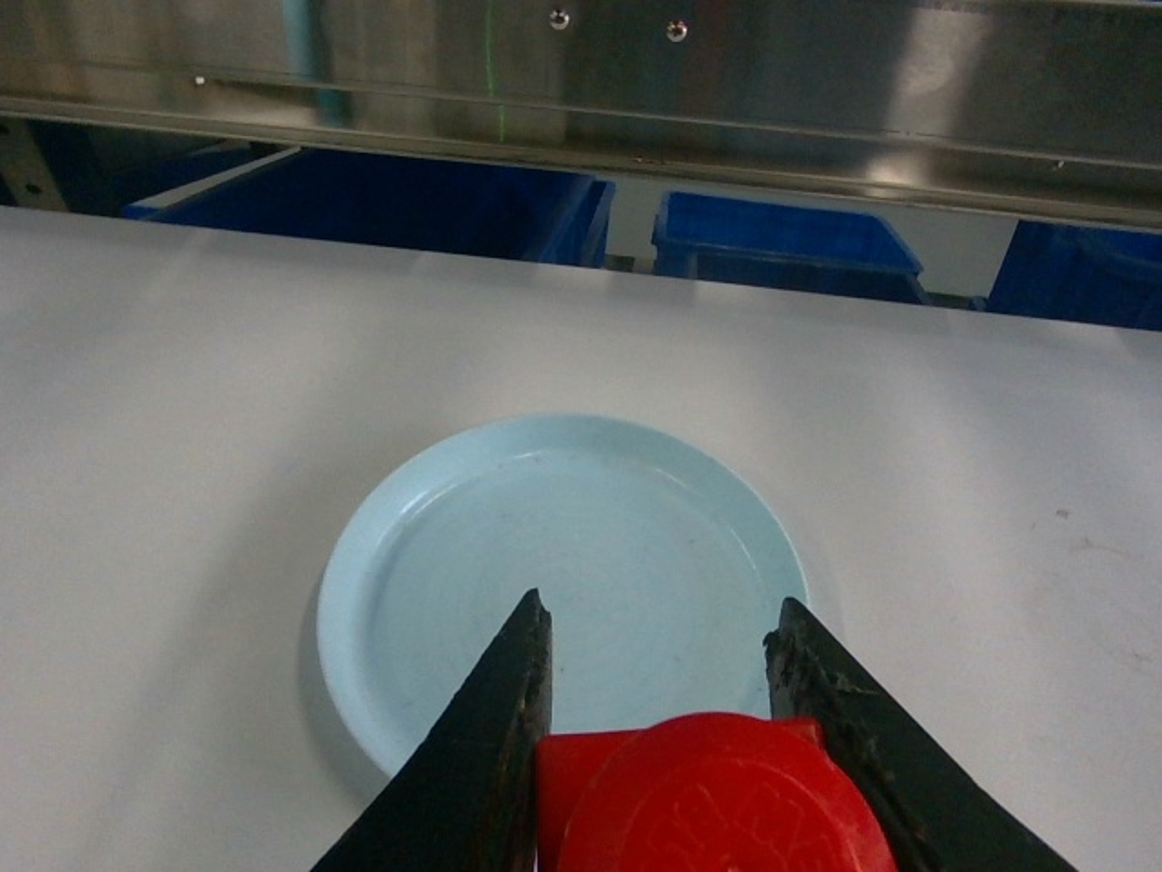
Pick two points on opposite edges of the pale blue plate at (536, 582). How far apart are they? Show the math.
Real size ≈ 18.6 cm
Endpoints: (318, 616), (790, 543)
Apparent size = √((790 − 318)² + (616 − 543)²) = 478 px
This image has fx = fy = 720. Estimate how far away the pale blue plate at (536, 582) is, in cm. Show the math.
Depth = focal length × real size ÷ apparent size = 720 × 18.6 ÷ 478 = 28.0 cm
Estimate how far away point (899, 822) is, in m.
0.064
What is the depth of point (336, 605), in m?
0.267
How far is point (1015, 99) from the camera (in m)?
0.345
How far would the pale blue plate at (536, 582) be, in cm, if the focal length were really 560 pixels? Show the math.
Depth = focal length × real size ÷ apparent size = 560 × 18.6 ÷ 478 = 21.8 cm
